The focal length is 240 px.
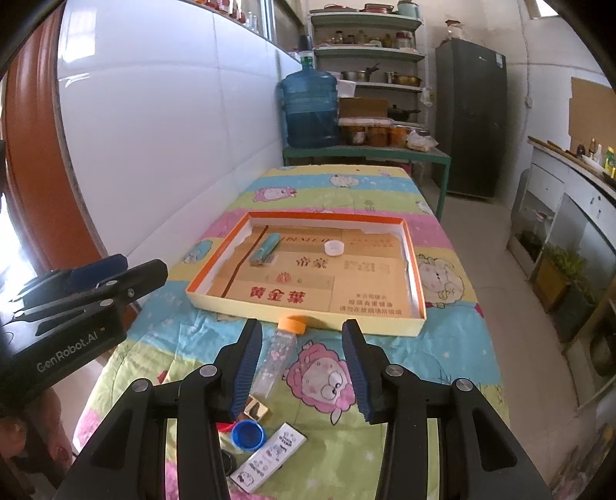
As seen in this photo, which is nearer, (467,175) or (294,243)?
(294,243)

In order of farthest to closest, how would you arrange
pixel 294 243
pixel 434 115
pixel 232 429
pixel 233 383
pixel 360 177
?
pixel 434 115 > pixel 360 177 > pixel 294 243 > pixel 232 429 > pixel 233 383

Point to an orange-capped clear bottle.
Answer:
(278, 356)

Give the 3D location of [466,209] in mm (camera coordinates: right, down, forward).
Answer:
(1354, -453, 1603)

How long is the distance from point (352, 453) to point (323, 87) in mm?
1197

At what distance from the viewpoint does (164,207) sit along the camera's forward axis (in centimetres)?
37.1

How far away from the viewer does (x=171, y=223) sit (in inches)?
15.53

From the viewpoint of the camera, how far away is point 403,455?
0.04 m

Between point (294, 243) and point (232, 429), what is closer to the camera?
point (232, 429)

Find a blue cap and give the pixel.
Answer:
(248, 434)

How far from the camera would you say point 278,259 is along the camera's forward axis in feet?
1.22

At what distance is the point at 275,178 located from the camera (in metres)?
0.73

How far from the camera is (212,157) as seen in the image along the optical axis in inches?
19.87

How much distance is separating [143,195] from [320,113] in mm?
941

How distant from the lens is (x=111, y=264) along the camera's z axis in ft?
0.48

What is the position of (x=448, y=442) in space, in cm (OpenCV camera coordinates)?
(4.5, 5.6, 4.7)

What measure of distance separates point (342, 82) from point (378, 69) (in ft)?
3.25

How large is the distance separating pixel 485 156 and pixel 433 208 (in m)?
0.80

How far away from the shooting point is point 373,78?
1633 millimetres
